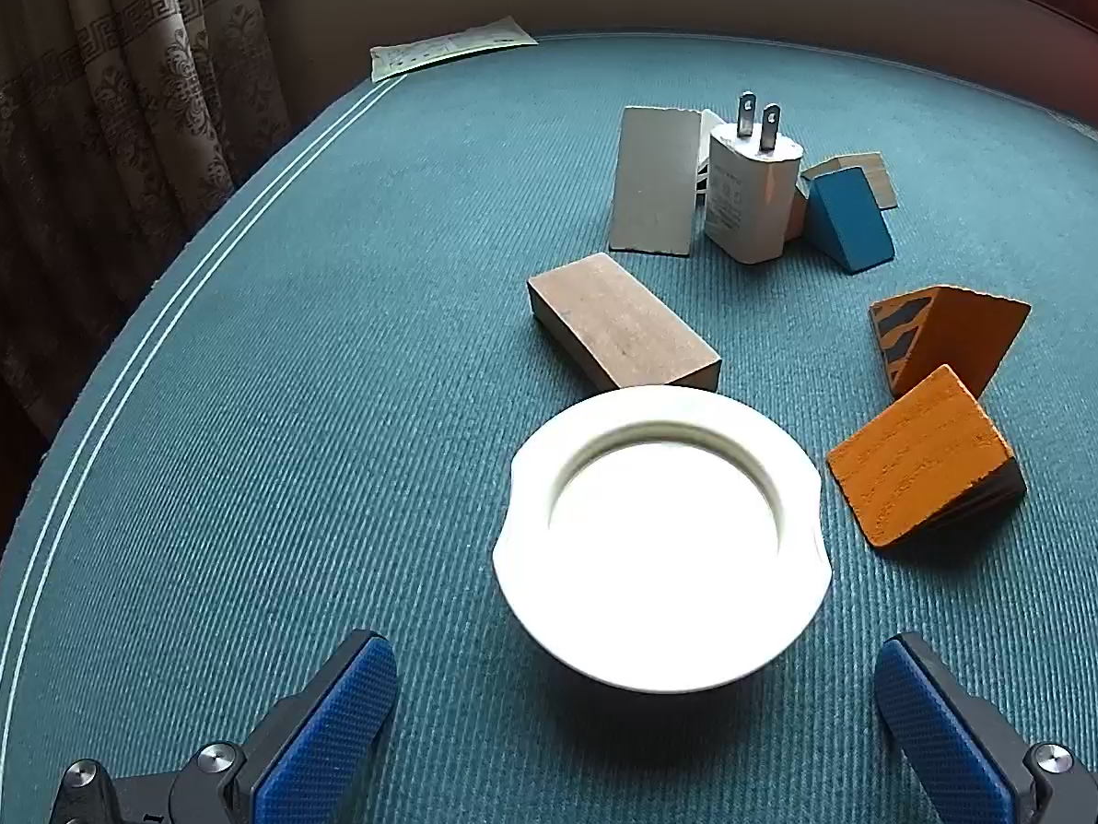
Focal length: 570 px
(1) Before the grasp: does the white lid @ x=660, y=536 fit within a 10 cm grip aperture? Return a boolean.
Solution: true
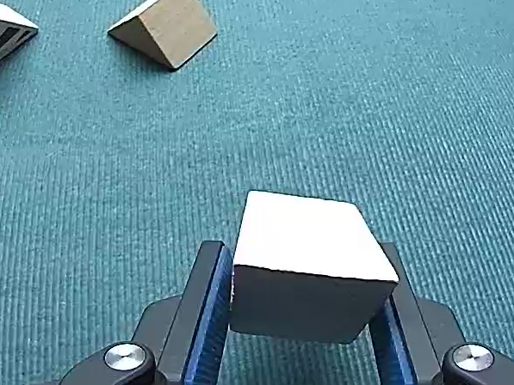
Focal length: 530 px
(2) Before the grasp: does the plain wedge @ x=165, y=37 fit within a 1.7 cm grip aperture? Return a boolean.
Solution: false
